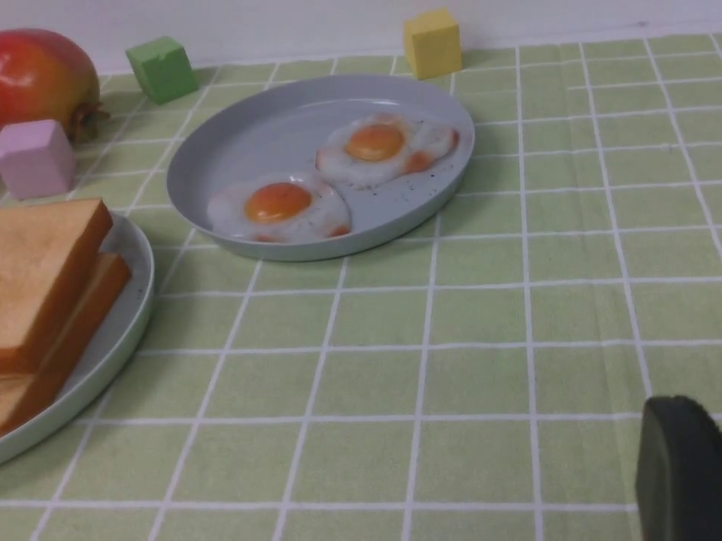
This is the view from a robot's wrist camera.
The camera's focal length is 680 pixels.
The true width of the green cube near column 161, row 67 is four centimetres.
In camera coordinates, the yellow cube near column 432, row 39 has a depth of forty-nine centimetres.
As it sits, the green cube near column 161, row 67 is three centimetres tall.
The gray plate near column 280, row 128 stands two centimetres high.
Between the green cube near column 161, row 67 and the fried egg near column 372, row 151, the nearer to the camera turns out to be the fried egg.
